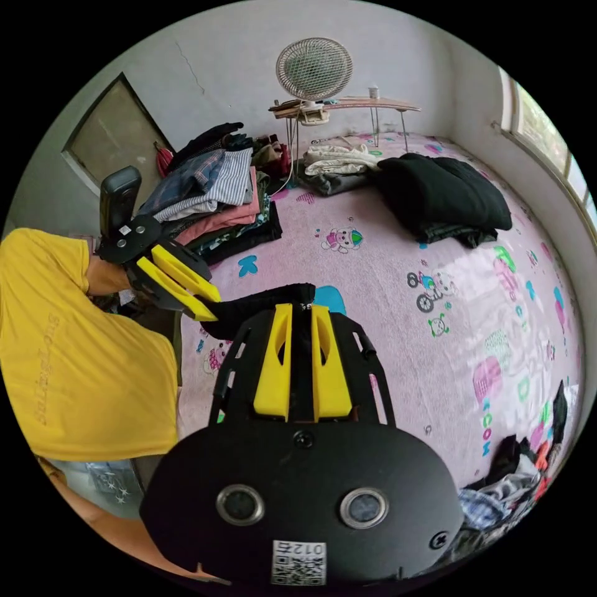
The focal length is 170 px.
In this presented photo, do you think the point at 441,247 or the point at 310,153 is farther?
the point at 310,153

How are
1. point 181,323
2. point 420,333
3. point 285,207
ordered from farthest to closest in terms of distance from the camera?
1. point 285,207
2. point 181,323
3. point 420,333

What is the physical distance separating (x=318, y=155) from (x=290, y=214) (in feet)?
0.963

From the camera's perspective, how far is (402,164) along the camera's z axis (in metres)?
0.354

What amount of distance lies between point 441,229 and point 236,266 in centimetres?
64.2

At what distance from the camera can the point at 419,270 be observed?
0.401 metres

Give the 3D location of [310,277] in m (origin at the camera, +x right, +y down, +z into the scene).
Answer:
(0.029, -0.068, 0.462)

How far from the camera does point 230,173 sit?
369 millimetres

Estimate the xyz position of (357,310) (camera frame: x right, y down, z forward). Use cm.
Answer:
(13.8, 1.6, 40.0)

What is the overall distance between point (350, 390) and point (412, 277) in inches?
17.53

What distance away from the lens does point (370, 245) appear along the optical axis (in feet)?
1.521

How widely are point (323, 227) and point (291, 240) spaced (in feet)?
0.369

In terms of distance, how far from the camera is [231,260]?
0.555 meters

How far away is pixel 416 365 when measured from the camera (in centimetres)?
31.8

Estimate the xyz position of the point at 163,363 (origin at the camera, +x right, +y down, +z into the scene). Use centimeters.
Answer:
(-38.1, 16.8, 37.9)

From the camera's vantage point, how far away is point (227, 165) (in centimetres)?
37.9

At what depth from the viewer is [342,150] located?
0.526m

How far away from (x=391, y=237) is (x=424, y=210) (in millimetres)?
132

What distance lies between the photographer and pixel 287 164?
2.194 feet

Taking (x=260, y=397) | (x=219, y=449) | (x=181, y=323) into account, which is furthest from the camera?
(x=181, y=323)

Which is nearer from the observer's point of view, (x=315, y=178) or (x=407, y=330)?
(x=407, y=330)

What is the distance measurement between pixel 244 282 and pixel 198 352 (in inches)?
9.79
